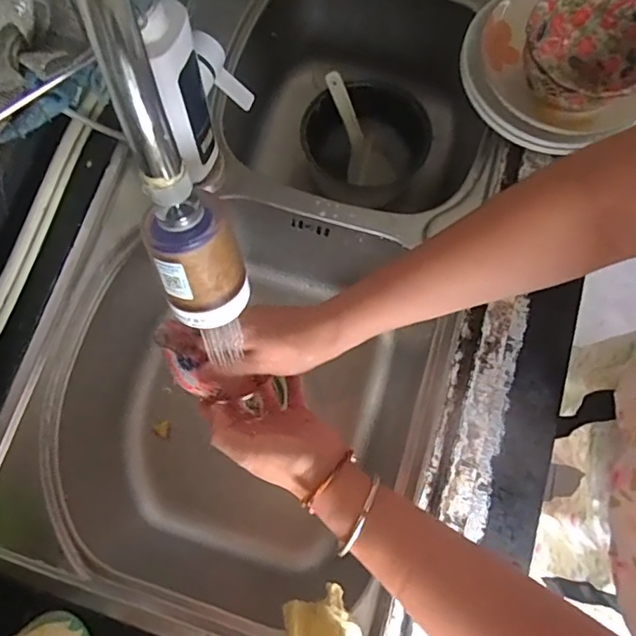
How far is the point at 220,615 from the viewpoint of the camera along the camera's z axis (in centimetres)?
45.4

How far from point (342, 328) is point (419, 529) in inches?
5.80

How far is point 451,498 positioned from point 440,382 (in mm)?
105

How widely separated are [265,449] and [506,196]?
23.8 cm

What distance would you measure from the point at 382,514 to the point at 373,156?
19.82 inches

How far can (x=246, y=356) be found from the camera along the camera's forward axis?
0.39 m

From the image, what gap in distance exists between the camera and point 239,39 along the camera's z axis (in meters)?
0.64

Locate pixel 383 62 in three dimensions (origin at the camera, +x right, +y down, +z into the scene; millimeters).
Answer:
(92, -365, 748)

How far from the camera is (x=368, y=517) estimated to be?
0.35 m

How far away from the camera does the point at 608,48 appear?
0.54m

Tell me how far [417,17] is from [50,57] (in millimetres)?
528

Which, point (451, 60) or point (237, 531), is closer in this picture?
point (237, 531)

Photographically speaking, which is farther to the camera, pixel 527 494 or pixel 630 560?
pixel 527 494

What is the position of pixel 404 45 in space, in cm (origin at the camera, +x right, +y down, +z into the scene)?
(11.6, -37.3, 71.8)

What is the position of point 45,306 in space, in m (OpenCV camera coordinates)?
(-0.281, -0.012, 0.506)

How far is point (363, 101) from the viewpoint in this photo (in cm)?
70.7

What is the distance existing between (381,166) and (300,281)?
19.0 centimetres

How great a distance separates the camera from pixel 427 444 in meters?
0.49

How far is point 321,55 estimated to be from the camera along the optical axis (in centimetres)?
75.3

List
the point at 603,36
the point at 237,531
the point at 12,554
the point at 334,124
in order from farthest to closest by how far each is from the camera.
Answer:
the point at 334,124, the point at 237,531, the point at 603,36, the point at 12,554

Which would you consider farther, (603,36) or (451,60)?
(451,60)

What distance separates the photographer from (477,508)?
0.47m

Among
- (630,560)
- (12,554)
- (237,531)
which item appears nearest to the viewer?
(630,560)
